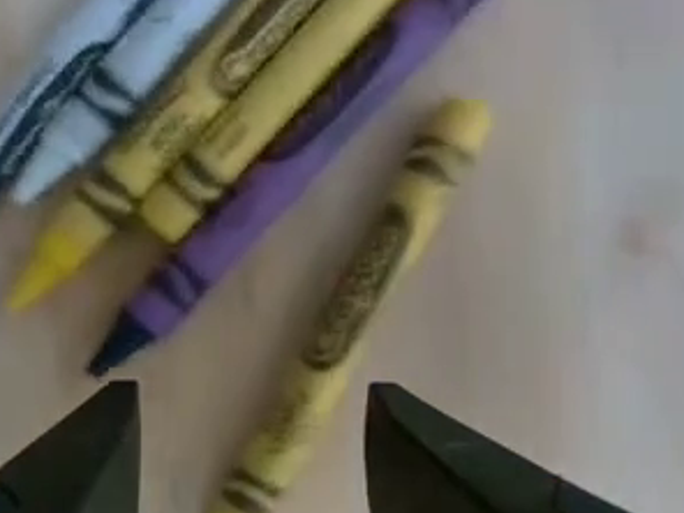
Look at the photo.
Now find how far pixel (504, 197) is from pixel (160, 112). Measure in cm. 5.8 centimeters
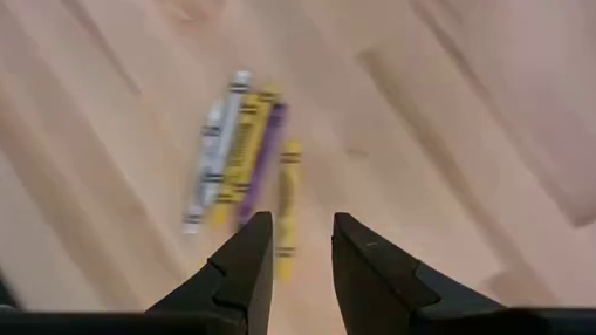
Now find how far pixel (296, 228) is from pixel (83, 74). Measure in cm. 18.8 centimeters
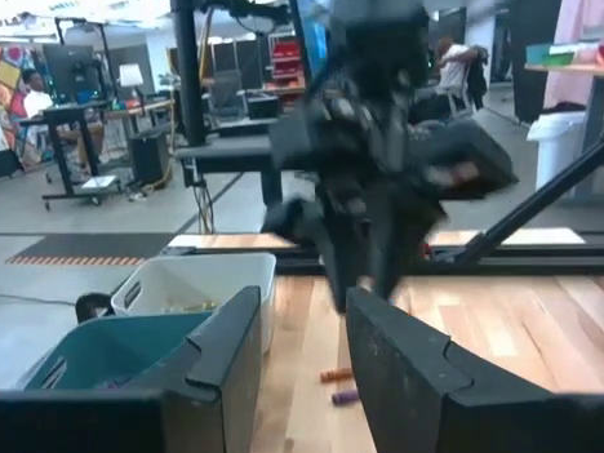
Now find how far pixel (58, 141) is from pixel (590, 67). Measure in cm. 398.9 centimeters
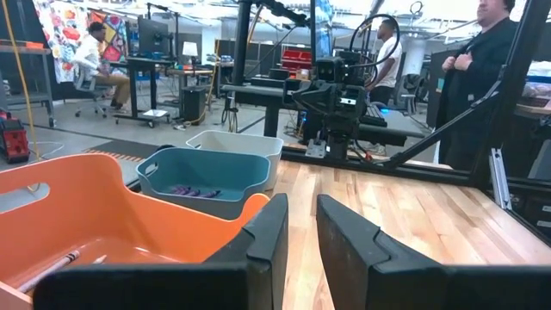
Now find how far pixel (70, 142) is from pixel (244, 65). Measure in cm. 300.2 centimeters
